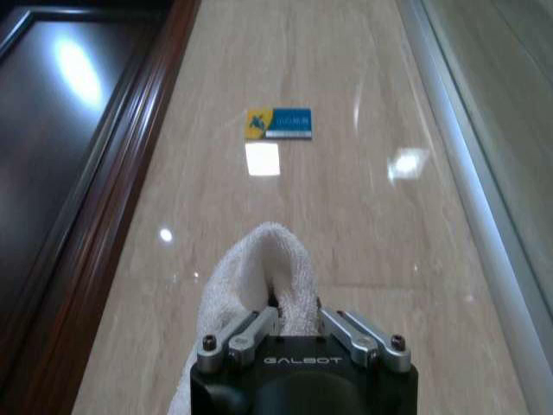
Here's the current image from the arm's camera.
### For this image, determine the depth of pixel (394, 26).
That's 25.7 in.

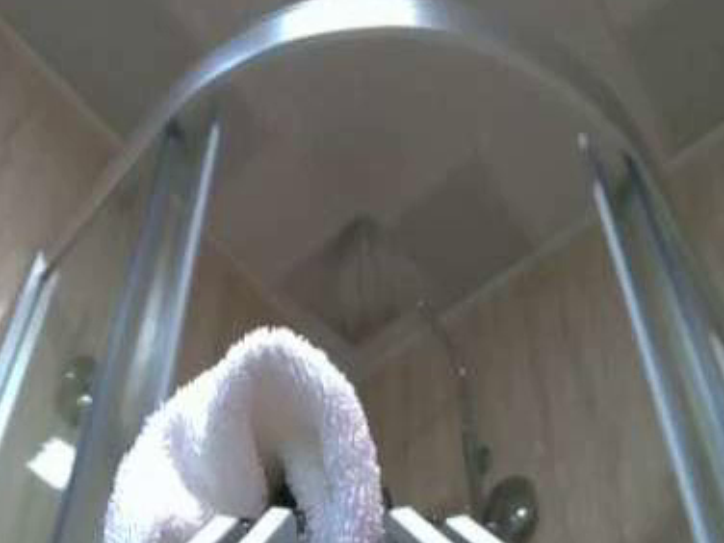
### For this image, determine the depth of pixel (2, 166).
That's 42.7 in.

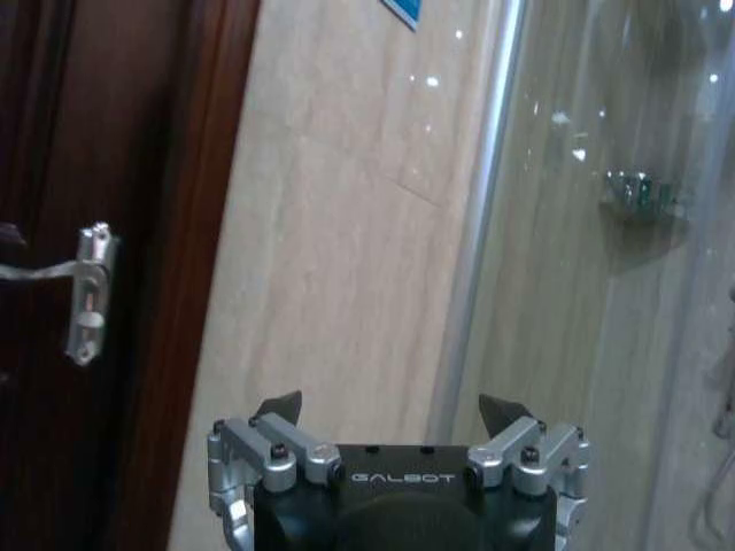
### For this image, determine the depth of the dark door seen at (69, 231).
That's 18.4 in.

